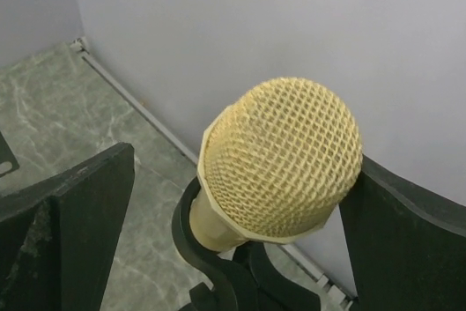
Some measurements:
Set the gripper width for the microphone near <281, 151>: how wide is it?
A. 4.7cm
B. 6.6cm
A. 4.7cm
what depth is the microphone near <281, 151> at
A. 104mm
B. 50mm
A. 104mm
